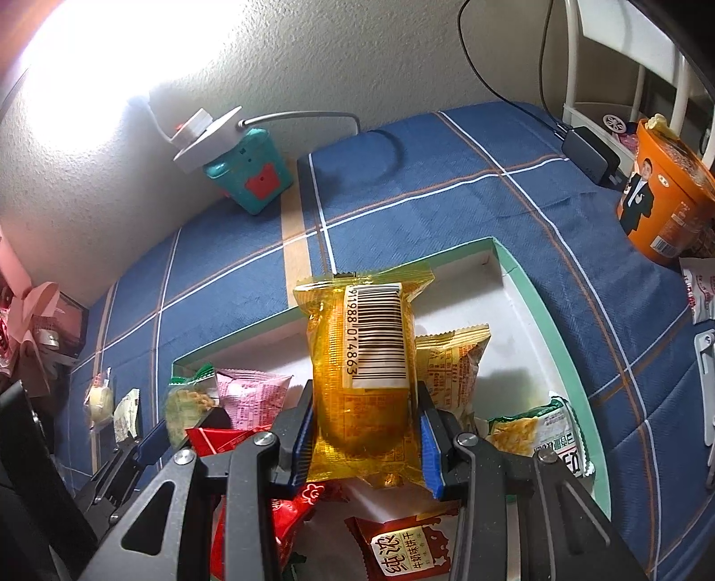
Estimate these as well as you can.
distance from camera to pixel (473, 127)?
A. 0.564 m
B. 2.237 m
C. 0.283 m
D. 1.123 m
C
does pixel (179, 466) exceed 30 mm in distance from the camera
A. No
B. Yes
B
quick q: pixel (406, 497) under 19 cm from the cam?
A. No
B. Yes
B
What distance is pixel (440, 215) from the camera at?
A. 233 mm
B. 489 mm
A
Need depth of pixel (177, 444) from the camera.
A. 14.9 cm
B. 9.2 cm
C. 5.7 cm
A
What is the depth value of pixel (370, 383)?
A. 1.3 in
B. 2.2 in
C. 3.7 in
C
